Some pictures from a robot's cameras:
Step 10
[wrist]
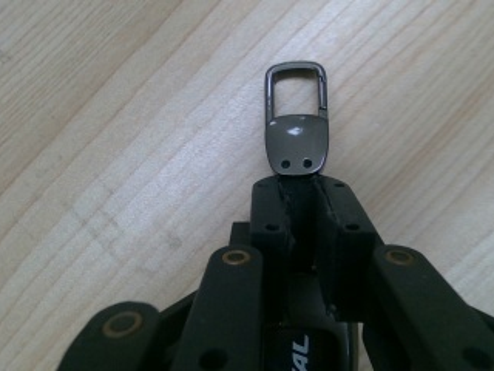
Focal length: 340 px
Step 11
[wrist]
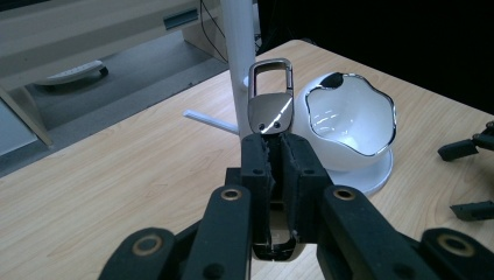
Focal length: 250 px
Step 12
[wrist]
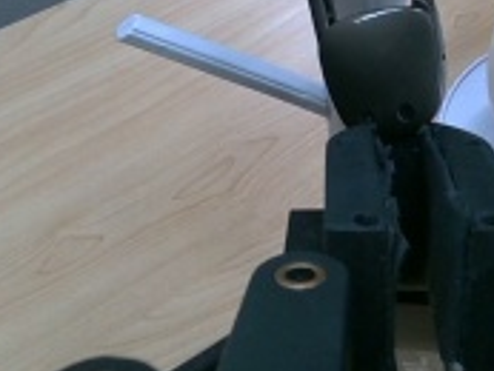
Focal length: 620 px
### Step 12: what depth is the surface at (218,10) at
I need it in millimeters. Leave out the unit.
401

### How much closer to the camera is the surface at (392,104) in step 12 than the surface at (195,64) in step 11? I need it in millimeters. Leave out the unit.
1685

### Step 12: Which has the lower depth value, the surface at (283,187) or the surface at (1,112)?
surface at (283,187)

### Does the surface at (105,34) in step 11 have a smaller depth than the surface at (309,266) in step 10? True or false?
false

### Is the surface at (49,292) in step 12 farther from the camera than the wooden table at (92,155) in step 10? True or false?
true

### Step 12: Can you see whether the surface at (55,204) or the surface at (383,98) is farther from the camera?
surface at (55,204)

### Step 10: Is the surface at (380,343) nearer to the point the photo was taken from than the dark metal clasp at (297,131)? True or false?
true

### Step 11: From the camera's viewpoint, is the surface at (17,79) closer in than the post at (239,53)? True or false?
false

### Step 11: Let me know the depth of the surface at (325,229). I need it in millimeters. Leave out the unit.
75

